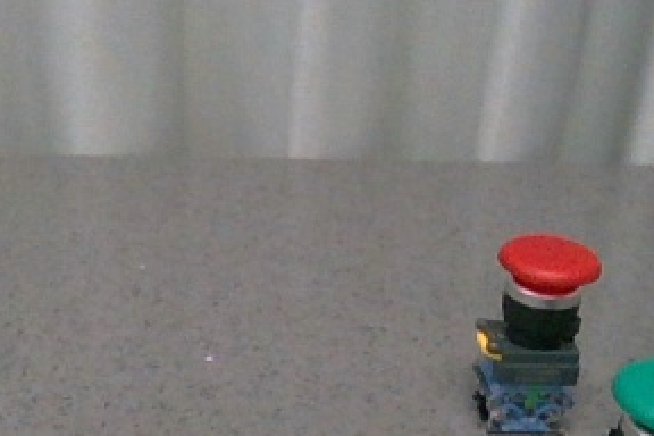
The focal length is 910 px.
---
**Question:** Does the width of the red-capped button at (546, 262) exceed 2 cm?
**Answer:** Yep

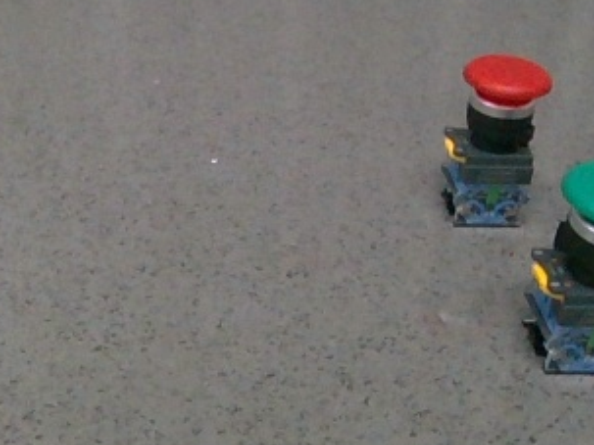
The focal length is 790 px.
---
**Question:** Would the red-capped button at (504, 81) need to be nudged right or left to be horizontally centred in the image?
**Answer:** left

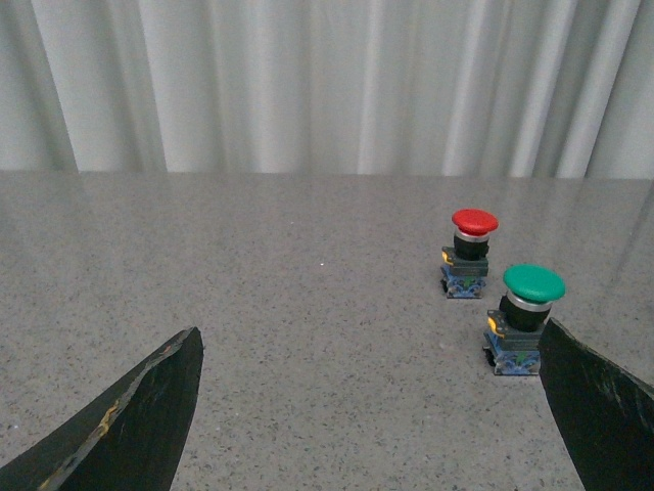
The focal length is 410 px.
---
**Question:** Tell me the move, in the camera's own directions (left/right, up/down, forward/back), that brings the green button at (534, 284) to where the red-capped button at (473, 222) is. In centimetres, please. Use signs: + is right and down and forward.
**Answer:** [-1.3, -4.5, 7.7]

